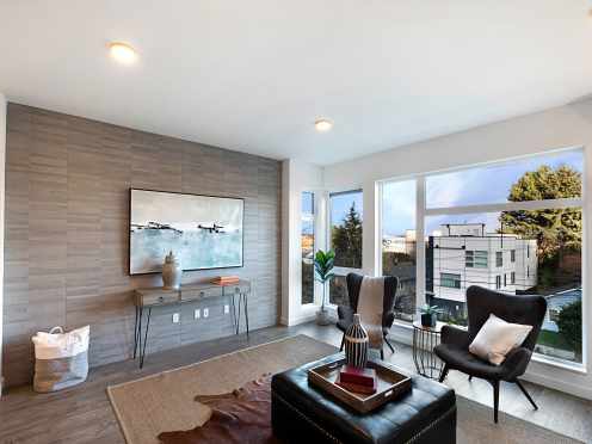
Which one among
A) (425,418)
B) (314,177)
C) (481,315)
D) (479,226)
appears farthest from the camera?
(314,177)

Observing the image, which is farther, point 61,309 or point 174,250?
point 174,250

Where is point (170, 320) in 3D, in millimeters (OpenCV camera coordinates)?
(-1589, 1242, 3771)

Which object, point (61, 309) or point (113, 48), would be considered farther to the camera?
point (61, 309)

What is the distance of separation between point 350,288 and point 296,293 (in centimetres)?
122

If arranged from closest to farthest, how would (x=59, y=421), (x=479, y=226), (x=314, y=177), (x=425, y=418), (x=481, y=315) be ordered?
(x=425, y=418) < (x=59, y=421) < (x=481, y=315) < (x=479, y=226) < (x=314, y=177)

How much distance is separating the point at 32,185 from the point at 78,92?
108 cm

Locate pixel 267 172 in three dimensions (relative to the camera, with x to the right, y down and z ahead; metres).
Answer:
(-0.46, -0.80, 4.88)

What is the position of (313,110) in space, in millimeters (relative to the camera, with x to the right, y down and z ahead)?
(173, -1125, 3040)

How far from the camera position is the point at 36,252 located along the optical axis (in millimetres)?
2943

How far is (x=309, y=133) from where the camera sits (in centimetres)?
372

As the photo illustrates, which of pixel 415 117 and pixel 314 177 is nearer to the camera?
pixel 415 117

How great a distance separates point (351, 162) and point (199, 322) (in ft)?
10.9

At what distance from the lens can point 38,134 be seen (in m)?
2.98

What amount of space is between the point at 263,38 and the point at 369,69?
0.84 meters

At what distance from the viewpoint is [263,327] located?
15.4 feet

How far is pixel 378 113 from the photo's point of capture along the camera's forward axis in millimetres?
3114

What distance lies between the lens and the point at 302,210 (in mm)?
5272

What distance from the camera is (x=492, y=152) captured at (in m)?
3.38

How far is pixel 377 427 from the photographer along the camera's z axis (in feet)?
5.29

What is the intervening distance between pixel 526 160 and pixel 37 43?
442cm

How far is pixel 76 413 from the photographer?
2401mm

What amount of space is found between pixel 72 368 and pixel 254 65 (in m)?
3.18
